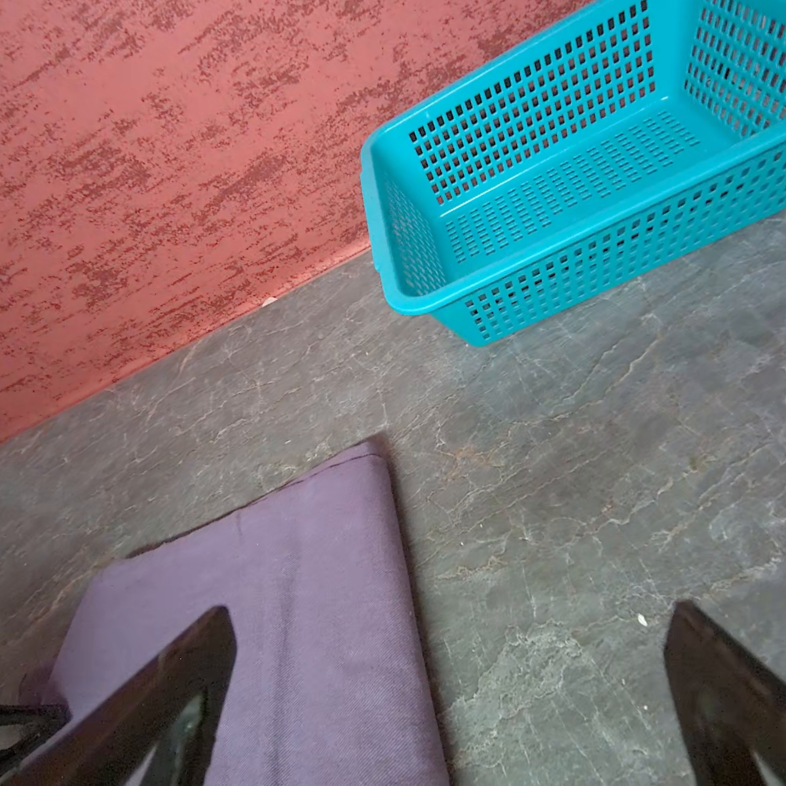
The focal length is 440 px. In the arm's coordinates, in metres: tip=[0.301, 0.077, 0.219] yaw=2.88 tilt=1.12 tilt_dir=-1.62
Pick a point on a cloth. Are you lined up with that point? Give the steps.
Cloth: pixel (327, 716)
Going straight down, the gripper lands at: (594, 690)
Error right in the image ≈ -0.177 m
Error up in the image ≈ -0.011 m
Image right, in the arm's axes = (cos(yaw), sin(yaw)) = (cos(2.88), sin(2.88)) = (-0.966, 0.259)
Image up, in the arm's axes = (-sin(yaw), cos(yaw)) = (-0.259, -0.966)
Move = error right * image right + error up * image up = -0.177 * (-0.966, 0.259) + (-0.011) * (-0.259, -0.966) = (0.174, -0.035) m
New position = tip + move = (0.301, 0.077) + (0.174, -0.035) = (0.475, 0.042) m
Distance to move = sqrt(0.174^2 + (-0.035)^2) = 0.177 m
Lined up (within 0.02 m)? 0.177 >= 0.02, so no
